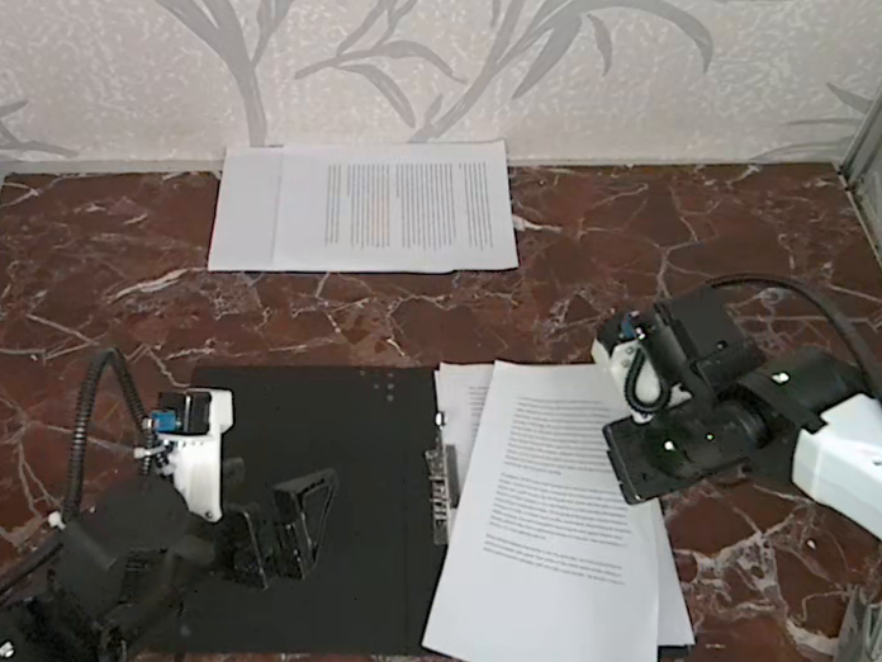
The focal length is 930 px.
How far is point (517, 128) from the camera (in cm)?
124.2
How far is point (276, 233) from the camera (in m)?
1.17
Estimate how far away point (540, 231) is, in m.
1.18
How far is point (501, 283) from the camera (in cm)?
112.2
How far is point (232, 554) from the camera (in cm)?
66.2
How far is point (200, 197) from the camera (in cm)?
121.6
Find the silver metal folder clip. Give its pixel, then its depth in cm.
(439, 460), 96.0 cm
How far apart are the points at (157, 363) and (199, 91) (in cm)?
35.7
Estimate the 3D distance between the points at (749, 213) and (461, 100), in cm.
39.8
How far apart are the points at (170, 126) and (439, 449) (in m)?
0.57
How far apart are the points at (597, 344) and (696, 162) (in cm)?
55.5
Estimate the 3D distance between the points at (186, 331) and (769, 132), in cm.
80.9
